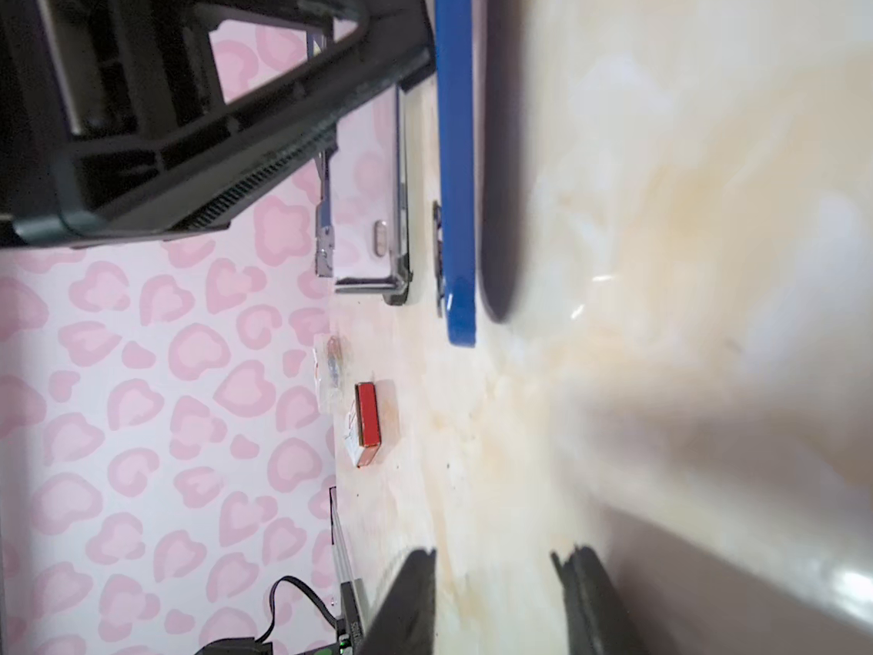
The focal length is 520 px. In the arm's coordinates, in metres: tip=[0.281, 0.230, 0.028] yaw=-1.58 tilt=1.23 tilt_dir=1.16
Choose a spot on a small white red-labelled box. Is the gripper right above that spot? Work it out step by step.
Small white red-labelled box: at (364, 429)
Going straight down, the gripper lands at: (590, 551)
Offset right in the picture ≈ -0.246 m
Offset up in the picture ≈ -0.057 m (measured in the arm's xy plane; from this camera angle, the point appears above the landing spot)
Picture right, in the arm's axes = (cos(yaw), sin(yaw)) = (cos(-1.58), sin(-1.58)) = (-0.009, -1.000)
Picture up, in the arm's axes = (-sin(yaw), cos(yaw)) = (1.000, -0.009)
Move = offset right × picture right + offset up × picture up = -0.246 × (-0.009, -1.000) + (-0.057) × (1.000, -0.009) = (-0.055, 0.247) m
Goal = tip + move = (0.281, 0.230) + (-0.055, 0.247) = (0.226, 0.477) m
Distance to move = √((-0.055)² + 0.247²) = 0.253 m
Lined up (within 0.02 m)? 0.253 ≥ 0.02, so no
